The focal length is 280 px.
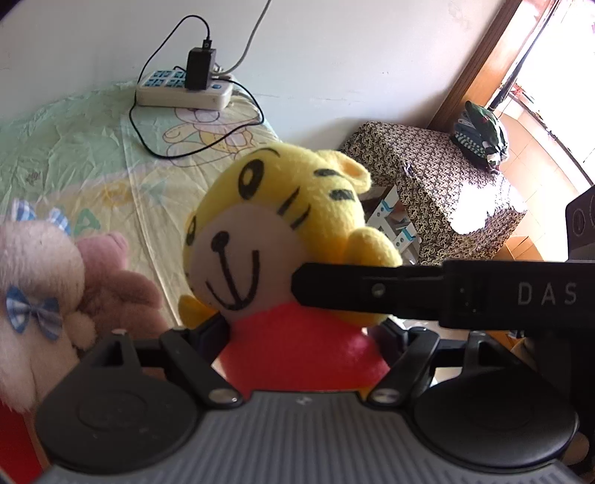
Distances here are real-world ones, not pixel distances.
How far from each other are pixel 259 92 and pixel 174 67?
0.840 feet

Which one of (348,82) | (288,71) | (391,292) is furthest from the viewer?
(348,82)

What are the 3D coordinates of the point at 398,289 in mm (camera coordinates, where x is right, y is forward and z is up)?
(30, 85, -14)

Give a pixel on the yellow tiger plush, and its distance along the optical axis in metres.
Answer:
[282,238], 0.104 metres

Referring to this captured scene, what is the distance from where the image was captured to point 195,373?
0.07 meters

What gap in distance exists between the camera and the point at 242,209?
0.11m

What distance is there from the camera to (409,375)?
0.07m

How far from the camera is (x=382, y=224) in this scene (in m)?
1.03

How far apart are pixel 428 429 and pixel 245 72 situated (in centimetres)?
67.9

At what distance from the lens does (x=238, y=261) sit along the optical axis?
0.11m

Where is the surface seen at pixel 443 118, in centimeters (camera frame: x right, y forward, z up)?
(60.3, 102.0, 57.0)

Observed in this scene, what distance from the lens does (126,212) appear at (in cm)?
25.3

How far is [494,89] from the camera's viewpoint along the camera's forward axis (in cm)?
94.4

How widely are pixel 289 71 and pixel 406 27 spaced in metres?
0.40

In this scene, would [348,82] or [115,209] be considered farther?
[348,82]

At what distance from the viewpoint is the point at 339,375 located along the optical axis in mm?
100

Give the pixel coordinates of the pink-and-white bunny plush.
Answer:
[41, 283]

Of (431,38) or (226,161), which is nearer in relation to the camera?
(226,161)

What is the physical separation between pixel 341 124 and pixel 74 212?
0.81m
